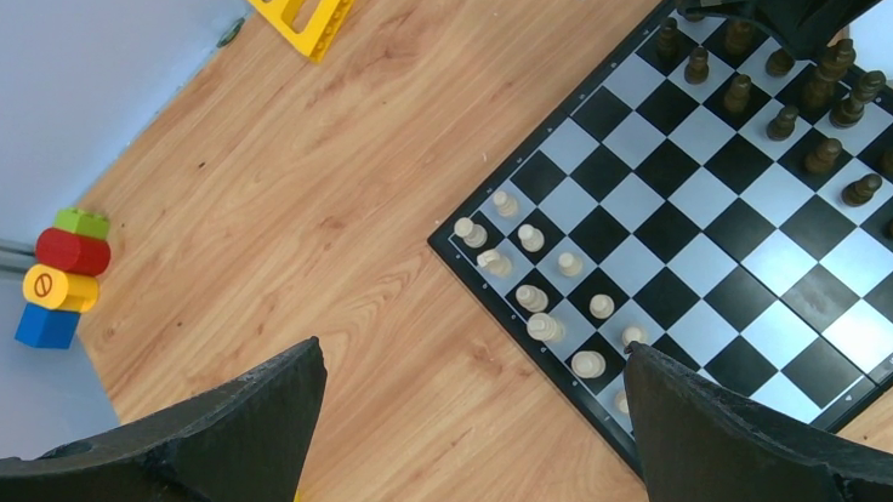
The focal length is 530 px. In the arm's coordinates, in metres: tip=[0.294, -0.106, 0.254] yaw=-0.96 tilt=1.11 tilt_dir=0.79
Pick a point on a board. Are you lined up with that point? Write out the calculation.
Board: at (800, 306)
Going straight down, the gripper lands at: (585, 372)
Error right in the image: about 0.134 m
Error up in the image: about 0.041 m
Image right, in the arm's axes = (cos(yaw), sin(yaw)) = (cos(-0.96), sin(-0.96)) = (0.574, -0.819)
Image up, in the arm's axes = (-sin(yaw), cos(yaw)) = (0.819, 0.574)
Move = error right * image right + error up * image up = 0.134 * (0.574, -0.819) + 0.041 * (0.819, 0.574) = (0.110, -0.086) m
Target = tip + move = (0.294, -0.106) + (0.110, -0.086) = (0.404, -0.192) m
Distance to move = sqrt(0.110^2 + (-0.086)^2) = 0.140 m
Lined up (within 0.02 m)? 0.140 >= 0.02, so no
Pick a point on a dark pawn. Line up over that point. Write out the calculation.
Dark pawn: at (860, 190)
Going straight down, the gripper lands at: (585, 372)
Error right in the image: about 0.167 m
Error up in the image: about 0.106 m
Image right, in the arm's axes = (cos(yaw), sin(yaw)) = (cos(-0.96), sin(-0.96)) = (0.574, -0.819)
Image up, in the arm's axes = (-sin(yaw), cos(yaw)) = (0.819, 0.574)
Move = error right * image right + error up * image up = 0.167 * (0.574, -0.819) + 0.106 * (0.819, 0.574) = (0.183, -0.076) m
Target = tip + move = (0.294, -0.106) + (0.183, -0.076) = (0.477, -0.182) m
Distance to move = sqrt(0.183^2 + (-0.076)^2) = 0.198 m
Already lined up (within 0.02 m)? 0.198 >= 0.02, so no
